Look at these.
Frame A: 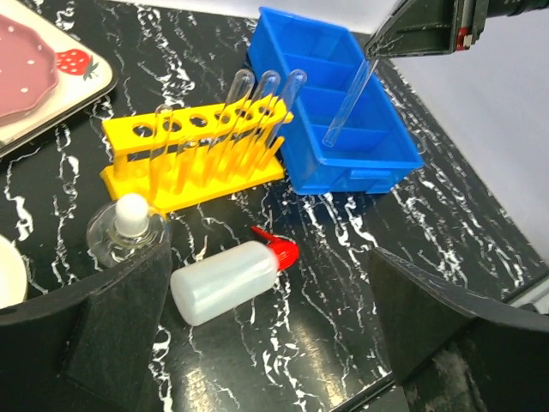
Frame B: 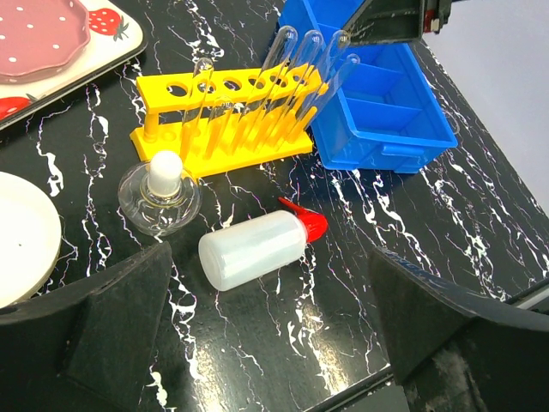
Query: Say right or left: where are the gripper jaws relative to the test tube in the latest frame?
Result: Right
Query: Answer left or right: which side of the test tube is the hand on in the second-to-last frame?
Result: Left
